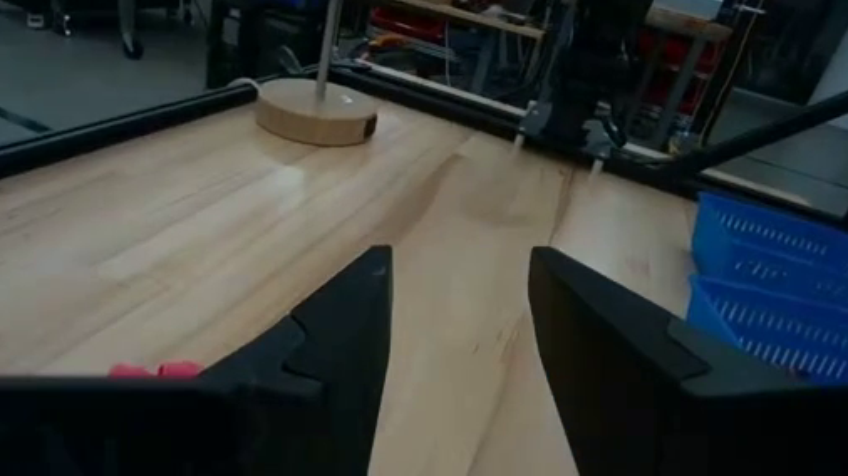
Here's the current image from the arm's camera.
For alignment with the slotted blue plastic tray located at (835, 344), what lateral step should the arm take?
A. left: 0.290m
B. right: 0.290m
B. right: 0.290m
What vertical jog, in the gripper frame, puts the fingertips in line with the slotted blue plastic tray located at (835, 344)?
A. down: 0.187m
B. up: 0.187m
A. down: 0.187m
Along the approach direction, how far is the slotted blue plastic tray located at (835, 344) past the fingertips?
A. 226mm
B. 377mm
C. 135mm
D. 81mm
A. 226mm
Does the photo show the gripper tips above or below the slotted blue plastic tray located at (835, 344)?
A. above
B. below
A. above
